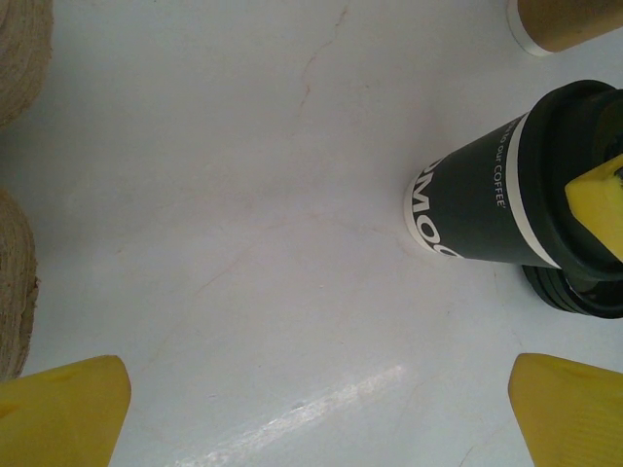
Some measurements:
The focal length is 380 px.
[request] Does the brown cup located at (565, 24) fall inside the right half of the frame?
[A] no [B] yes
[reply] [B]
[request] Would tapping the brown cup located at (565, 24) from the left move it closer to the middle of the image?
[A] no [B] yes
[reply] [A]
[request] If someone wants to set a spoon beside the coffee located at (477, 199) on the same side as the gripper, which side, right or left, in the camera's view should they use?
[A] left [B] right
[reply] [A]
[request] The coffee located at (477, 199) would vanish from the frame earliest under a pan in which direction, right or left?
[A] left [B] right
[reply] [A]
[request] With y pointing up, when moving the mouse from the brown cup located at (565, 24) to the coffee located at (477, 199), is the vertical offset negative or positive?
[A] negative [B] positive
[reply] [A]
